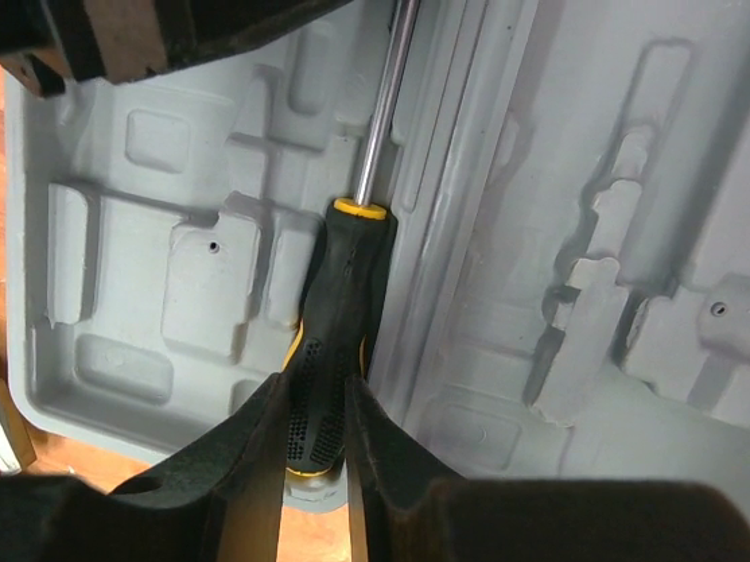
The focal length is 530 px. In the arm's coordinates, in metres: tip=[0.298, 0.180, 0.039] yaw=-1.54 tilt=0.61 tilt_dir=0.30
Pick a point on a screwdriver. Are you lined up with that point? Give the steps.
Screwdriver: at (348, 275)
Spot straight below the gripper: (316, 388)
Offset right in the image ≈ 0.009 m
Offset up in the image ≈ 0.033 m
Image right, in the arm's axes = (cos(yaw), sin(yaw)) = (cos(-1.54), sin(-1.54)) = (0.031, -1.000)
Image up, in the arm's axes = (-sin(yaw), cos(yaw)) = (1.000, 0.031)
Move = offset right · image right + offset up · image up = 0.009 · (0.031, -1.000) + 0.033 · (1.000, 0.031) = (0.033, -0.008) m
Goal = tip + move = (0.298, 0.180) + (0.033, -0.008) = (0.331, 0.172) m
Length of the move = √(0.033² + (-0.008)²) = 0.034 m
Lined up (within 0.02 m)? 0.034 ≥ 0.02, so no
